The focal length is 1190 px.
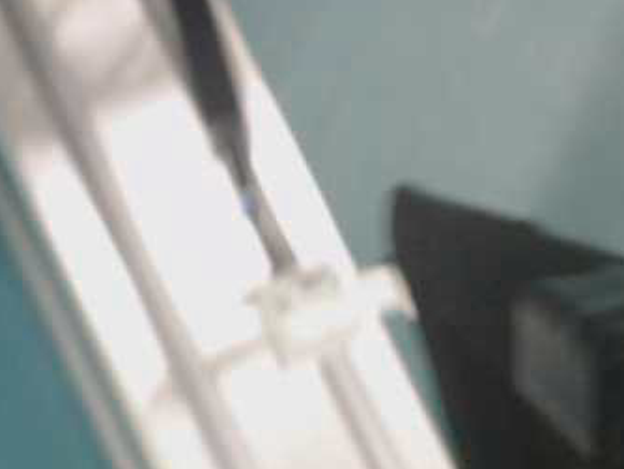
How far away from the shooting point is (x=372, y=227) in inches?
11.56

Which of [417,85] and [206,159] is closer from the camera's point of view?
[206,159]

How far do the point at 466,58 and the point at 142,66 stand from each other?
0.11 m

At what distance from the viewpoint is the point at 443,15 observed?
12.44 inches

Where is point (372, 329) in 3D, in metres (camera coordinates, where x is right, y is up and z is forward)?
(0.013, -0.020, 0.253)

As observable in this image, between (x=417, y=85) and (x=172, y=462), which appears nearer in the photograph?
(x=172, y=462)

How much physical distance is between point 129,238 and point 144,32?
43 mm

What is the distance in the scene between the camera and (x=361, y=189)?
294 mm

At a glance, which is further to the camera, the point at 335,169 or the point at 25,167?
the point at 335,169

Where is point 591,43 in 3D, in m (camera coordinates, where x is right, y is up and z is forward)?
(0.078, 0.053, 0.336)

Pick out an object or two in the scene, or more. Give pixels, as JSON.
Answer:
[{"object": "plug", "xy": [215, 86]}, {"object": "ring", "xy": [307, 311]}]

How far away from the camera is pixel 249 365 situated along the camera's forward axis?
9.39 inches

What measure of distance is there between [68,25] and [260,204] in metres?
0.05

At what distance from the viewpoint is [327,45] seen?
29.8cm

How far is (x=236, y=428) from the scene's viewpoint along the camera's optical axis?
235mm

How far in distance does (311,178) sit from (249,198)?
1.74 inches

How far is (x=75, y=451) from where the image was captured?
24.9 centimetres

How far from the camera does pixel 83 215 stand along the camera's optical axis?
0.753 feet
